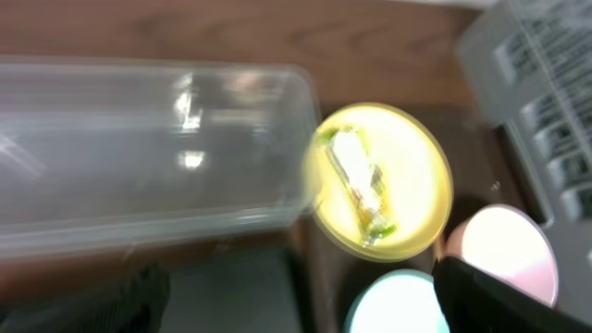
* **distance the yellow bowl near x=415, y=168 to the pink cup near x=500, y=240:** 13 centimeters
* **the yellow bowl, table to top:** 11 centimeters
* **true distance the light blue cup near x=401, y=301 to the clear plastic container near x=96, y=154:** 35 centimeters
